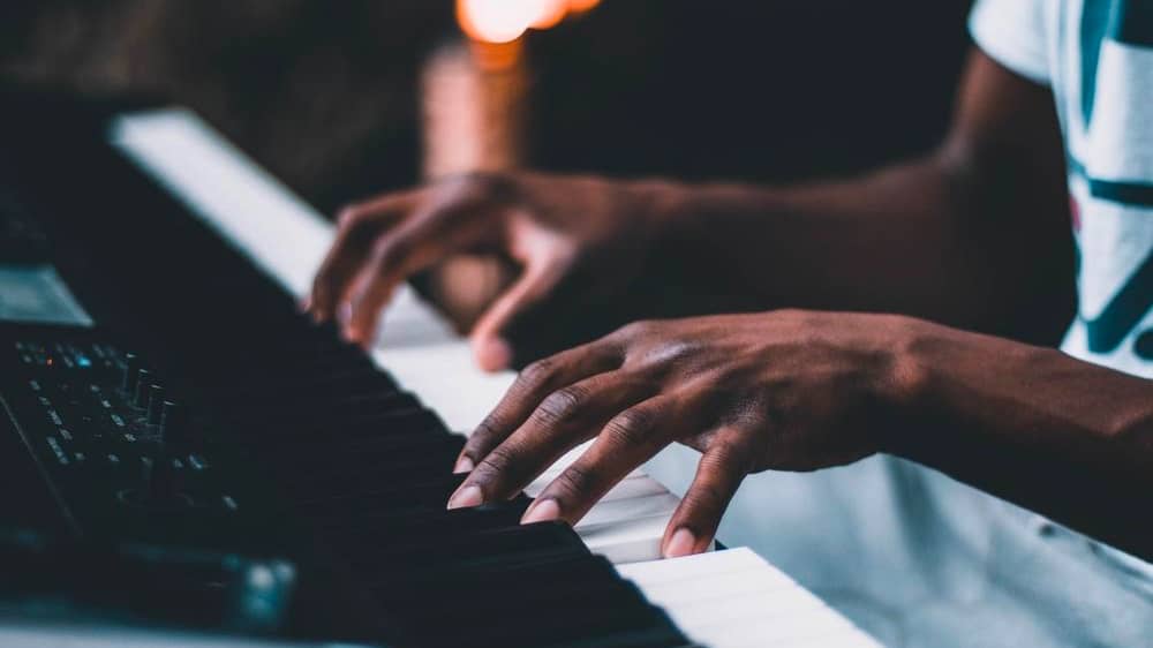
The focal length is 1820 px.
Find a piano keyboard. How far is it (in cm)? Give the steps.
Location: (441, 352)
Edges: (129, 115), (867, 646)
Apparent size = √((867 − 129)² + (646 − 115)²) = 909 px
Actual size ≈ 38.0 cm
Distance from the camera = focal length × actual size ÷ apparent size = 1820 × 38.0 ÷ 909 = 76.1 cm
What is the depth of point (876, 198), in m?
0.955
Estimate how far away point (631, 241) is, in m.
0.867
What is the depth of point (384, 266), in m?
0.838
